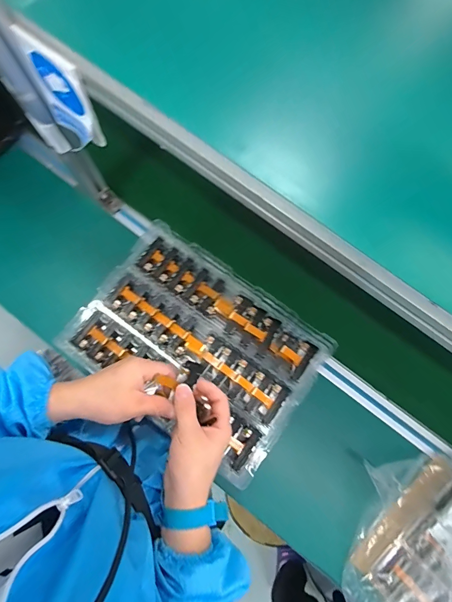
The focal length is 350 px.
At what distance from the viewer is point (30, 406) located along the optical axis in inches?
15.46

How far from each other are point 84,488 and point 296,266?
0.730m

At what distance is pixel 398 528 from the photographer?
0.663 meters

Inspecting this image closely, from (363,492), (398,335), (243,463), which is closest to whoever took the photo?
(243,463)

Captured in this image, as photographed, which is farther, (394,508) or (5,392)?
(394,508)

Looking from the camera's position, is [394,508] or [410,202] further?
[410,202]

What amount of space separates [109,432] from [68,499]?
0.588 feet

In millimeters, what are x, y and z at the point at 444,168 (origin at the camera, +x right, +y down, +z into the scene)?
(483, -293, 769)

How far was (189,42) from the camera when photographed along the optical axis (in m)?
0.802

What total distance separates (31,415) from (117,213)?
55.3 cm

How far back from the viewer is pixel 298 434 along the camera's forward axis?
71.8 centimetres

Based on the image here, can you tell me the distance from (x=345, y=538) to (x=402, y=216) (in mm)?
711

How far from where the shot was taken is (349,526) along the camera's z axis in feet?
2.164

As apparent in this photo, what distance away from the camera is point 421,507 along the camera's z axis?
673mm

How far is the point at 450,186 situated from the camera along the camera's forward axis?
77.0 cm

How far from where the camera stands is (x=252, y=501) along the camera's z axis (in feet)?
2.325

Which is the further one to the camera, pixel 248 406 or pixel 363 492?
pixel 363 492

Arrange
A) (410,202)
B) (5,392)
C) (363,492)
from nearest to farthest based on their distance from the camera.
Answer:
(5,392) < (363,492) < (410,202)

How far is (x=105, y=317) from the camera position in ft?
1.940

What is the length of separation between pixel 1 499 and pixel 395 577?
2.347 ft

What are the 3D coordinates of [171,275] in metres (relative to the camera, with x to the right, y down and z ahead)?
(-0.096, -0.045, 0.613)

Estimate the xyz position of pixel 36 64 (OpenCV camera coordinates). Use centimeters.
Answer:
(-24.9, -31.0, 45.7)

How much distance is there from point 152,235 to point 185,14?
20.38 inches
